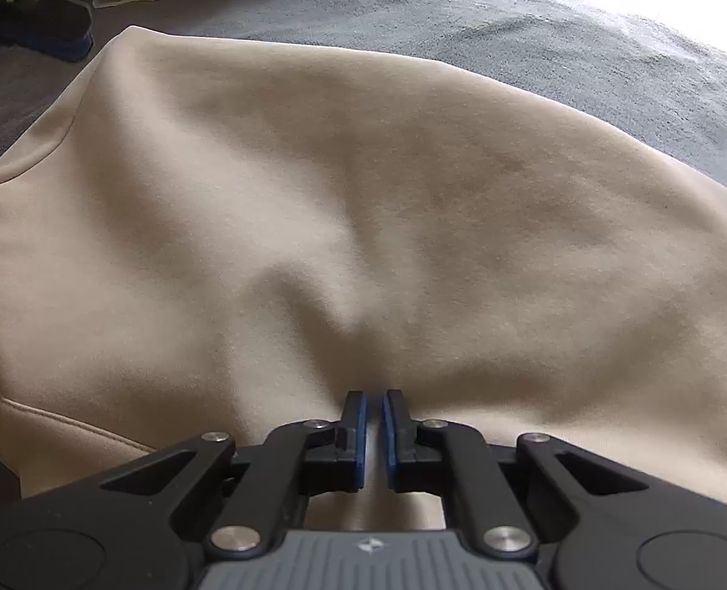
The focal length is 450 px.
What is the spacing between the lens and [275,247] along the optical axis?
15.4 centimetres

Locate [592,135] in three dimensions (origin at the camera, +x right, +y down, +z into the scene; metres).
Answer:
(0.093, -0.065, 0.164)

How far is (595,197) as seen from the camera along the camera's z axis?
15.7 centimetres

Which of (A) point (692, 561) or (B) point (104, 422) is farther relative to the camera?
(B) point (104, 422)

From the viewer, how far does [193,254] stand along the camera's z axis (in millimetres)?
153

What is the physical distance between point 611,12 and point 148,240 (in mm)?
416

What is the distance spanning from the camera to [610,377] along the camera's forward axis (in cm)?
13.3

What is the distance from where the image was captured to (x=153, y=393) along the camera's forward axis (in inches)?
5.29

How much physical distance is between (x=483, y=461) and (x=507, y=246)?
3.71 inches

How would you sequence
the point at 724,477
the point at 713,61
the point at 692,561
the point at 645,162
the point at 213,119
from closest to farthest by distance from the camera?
the point at 692,561, the point at 724,477, the point at 645,162, the point at 213,119, the point at 713,61

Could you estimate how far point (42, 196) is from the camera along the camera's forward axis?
0.172 meters

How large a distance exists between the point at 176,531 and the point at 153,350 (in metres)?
0.092

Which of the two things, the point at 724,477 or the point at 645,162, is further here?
the point at 645,162

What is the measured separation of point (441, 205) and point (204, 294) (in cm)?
8.9

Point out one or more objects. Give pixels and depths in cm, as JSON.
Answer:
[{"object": "beige garment", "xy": [363, 212], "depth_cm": 16.7}]

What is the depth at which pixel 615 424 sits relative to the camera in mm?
128

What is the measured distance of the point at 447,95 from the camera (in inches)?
6.98

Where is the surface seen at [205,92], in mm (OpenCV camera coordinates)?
(-75, -96, 194)
